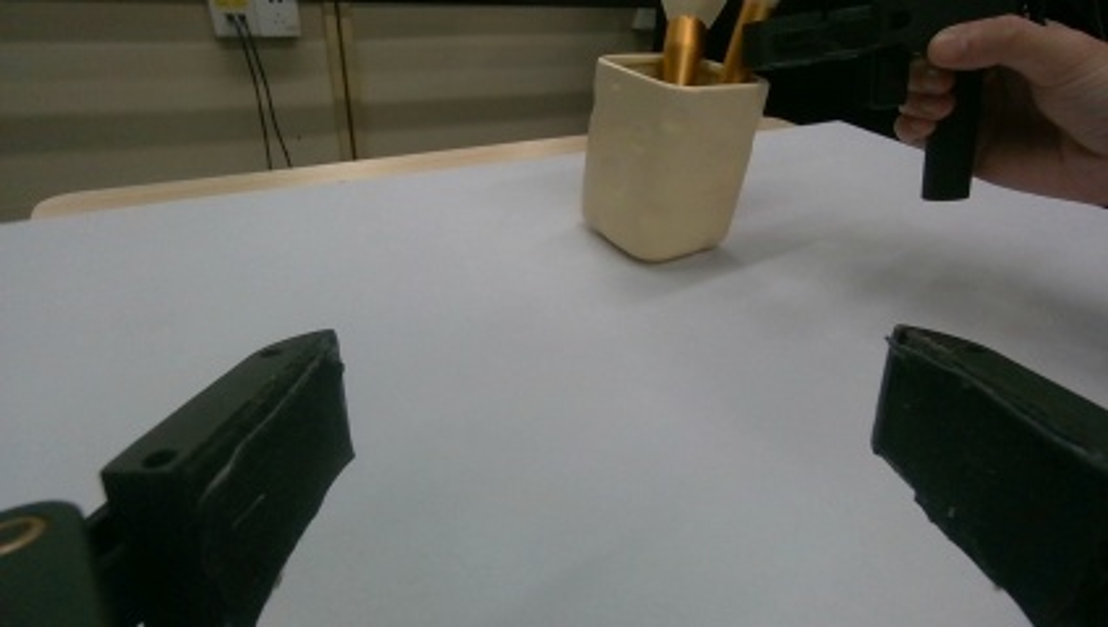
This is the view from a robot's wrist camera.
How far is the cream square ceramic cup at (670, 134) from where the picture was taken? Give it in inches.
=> 12.0 inches
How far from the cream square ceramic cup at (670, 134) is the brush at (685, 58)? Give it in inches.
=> 2.8 inches
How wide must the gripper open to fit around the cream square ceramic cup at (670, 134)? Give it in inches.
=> 3.7 inches
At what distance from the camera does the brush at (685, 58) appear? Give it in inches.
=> 13.5 inches
